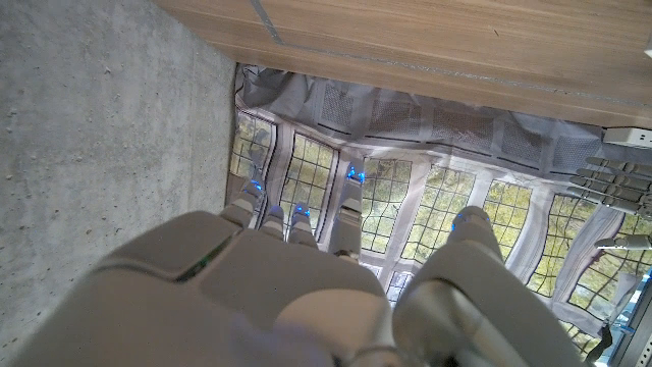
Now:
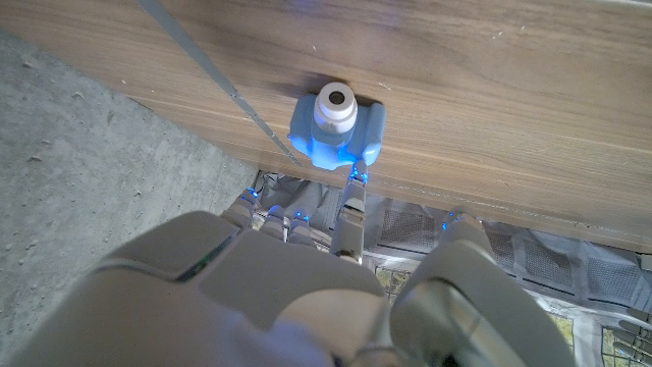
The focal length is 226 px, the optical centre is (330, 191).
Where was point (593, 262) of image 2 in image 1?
[562, 139]
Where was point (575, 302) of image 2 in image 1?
[537, 175]
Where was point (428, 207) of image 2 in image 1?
[416, 95]
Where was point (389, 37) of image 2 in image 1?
out of view
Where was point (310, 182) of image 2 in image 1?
[294, 74]
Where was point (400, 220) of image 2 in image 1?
[388, 110]
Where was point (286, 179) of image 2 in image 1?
[268, 73]
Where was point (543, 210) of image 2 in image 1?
[528, 74]
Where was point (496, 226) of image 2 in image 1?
[481, 110]
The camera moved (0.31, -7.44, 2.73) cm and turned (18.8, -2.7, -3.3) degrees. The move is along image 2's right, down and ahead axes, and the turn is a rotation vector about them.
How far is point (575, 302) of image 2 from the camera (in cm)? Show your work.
Match in image 1: (537, 175)
Lens distortion: small, but non-square pixels can throw off triangulation
Depth ~ 70.2 cm
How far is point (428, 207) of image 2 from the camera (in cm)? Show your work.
Match in image 1: (416, 95)
Lens distortion: small, but non-square pixels can throw off triangulation
Depth ~ 78.9 cm
